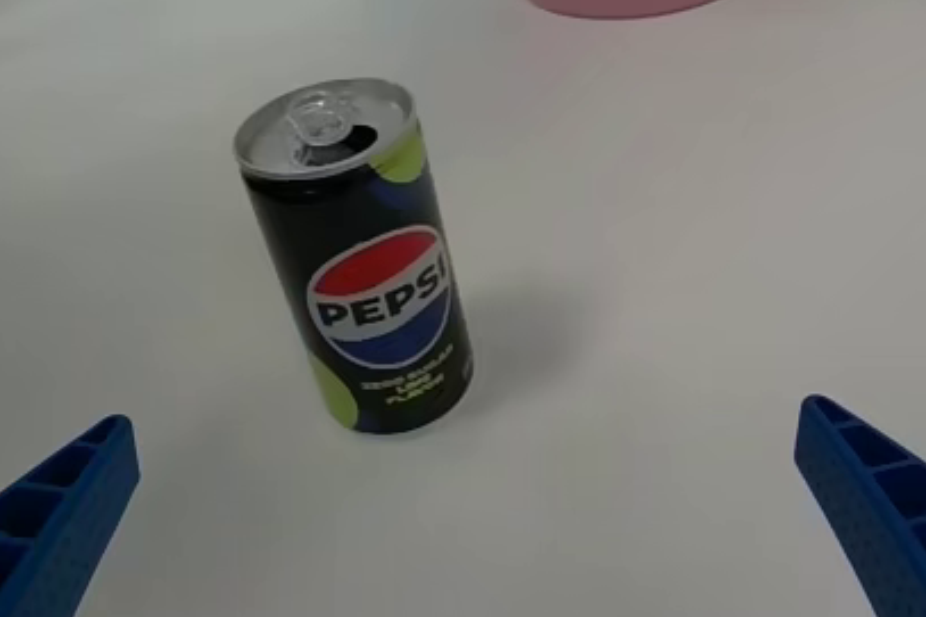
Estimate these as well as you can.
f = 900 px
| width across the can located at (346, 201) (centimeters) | 5 |
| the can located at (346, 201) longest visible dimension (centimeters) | 11 |
